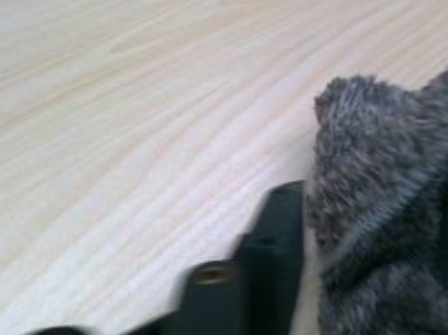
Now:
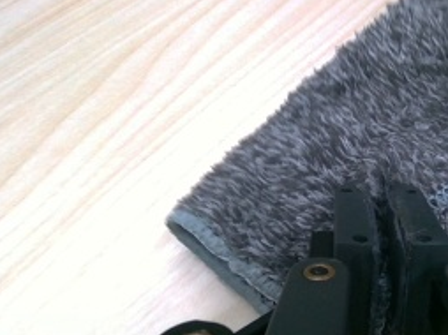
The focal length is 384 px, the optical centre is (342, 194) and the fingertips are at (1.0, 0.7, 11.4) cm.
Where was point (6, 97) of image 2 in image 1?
out of view
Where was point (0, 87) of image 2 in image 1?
out of view
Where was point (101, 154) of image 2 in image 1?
[94, 260]
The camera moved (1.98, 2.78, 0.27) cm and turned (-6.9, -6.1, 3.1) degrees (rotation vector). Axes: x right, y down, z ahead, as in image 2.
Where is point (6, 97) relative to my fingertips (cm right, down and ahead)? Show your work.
Match in image 1: out of view, so can't triangulate
Depth by eye: about 16.2 cm
Right of the camera = (x - centre x) * depth / focal length = (6 - 342) * 16.2 / 384 = -14.2 cm
Down from the camera = (y - centre y) * depth / focal length = (97 - 194) * 16.2 / 384 = -4.1 cm
From the fingertips = (right, down, depth) - fingertips = (-14.2, -4.1, 16.2) - (1.0, 0.7, 11.4) = (-15.2, -4.8, 4.8) cm
Between the fingers? no
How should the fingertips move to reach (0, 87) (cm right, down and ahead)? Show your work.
Match in image 1: out of view, so can't triangulate
Depth by eye: about 16.4 cm
Right of the camera = (x - centre x) * depth / focal length = (0 - 342) * 16.4 / 384 = -14.6 cm
Down from the camera = (y - centre y) * depth / focal length = (87 - 194) * 16.4 / 384 = -4.6 cm
From the fingertips = (right, down, depth) - fingertips = (-14.6, -4.6, 16.4) - (1.0, 0.7, 11.4) = (-15.6, -5.3, 5.0) cm
Between the fingers? no
